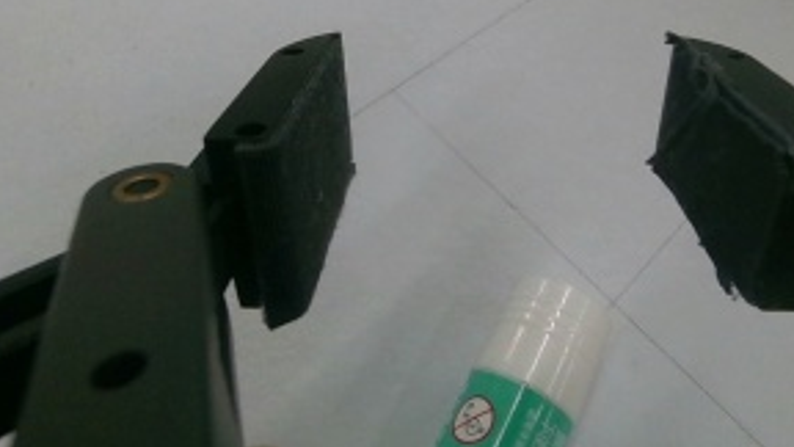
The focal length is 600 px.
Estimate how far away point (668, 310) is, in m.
0.17
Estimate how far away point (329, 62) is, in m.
0.10
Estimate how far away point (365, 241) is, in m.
0.16
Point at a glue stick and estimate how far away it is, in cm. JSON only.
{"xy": [533, 376], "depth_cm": 12.6}
